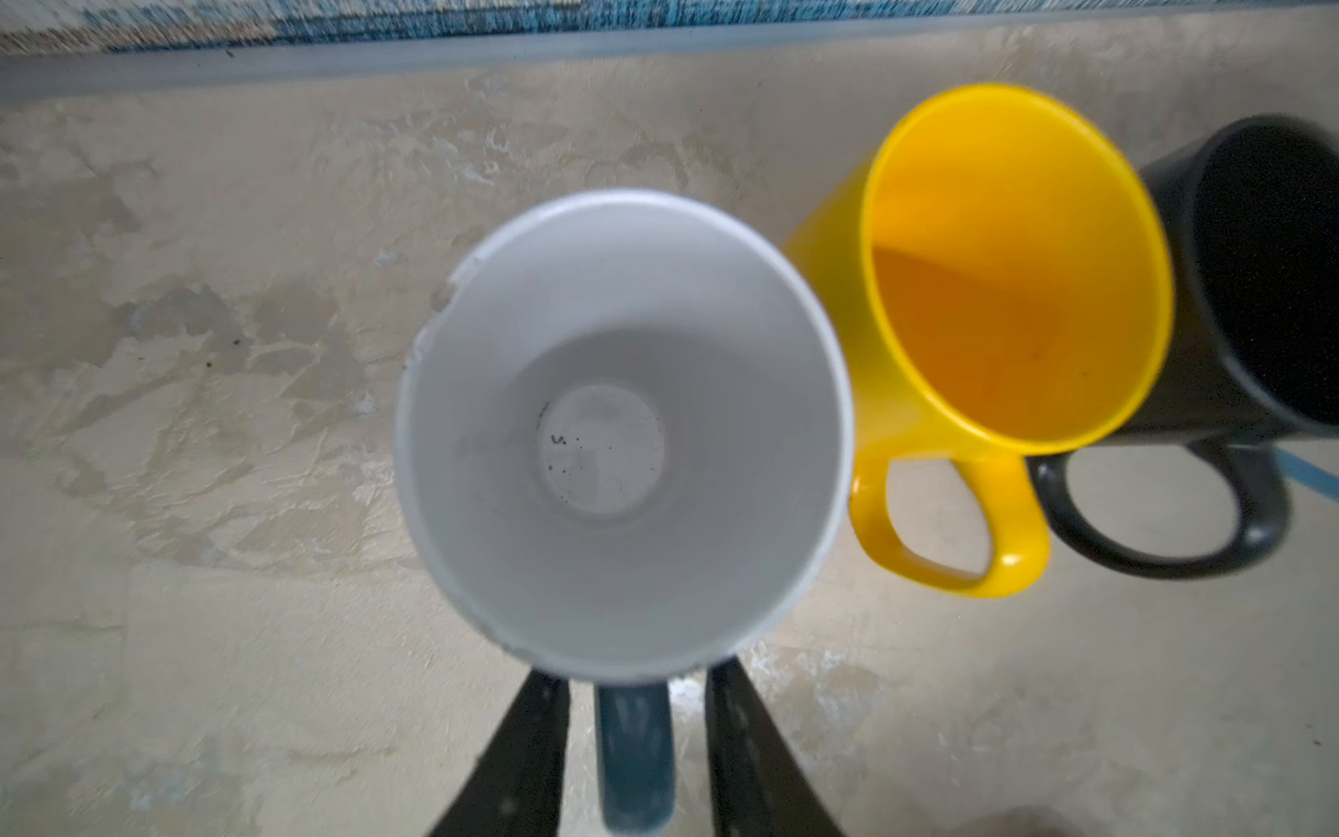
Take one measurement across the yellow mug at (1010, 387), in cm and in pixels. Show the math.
Real span: about 10.4 cm
Opposite edges: (939, 95), (1049, 547)
Span in the image = sqrt((1049 - 939)^2 + (547 - 95)^2) = 465 px
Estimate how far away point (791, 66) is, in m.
0.22
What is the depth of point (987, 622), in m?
0.20
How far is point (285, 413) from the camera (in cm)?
17.1
